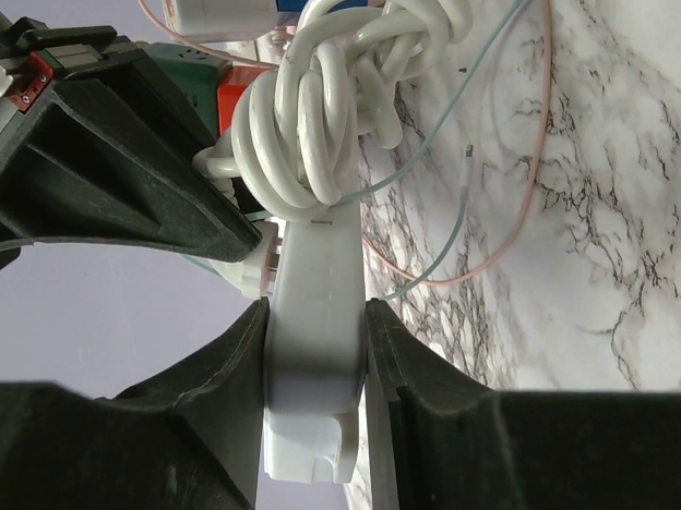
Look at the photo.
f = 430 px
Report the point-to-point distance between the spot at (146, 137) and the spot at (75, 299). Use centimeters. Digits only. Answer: 52.2
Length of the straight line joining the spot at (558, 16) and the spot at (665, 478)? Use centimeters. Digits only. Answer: 21.8
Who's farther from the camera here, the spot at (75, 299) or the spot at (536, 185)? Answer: spot at (75, 299)
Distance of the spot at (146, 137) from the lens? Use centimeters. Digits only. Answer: 14.3
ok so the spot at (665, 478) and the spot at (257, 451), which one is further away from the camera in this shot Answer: spot at (257, 451)
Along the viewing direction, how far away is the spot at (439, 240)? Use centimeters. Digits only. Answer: 30.1
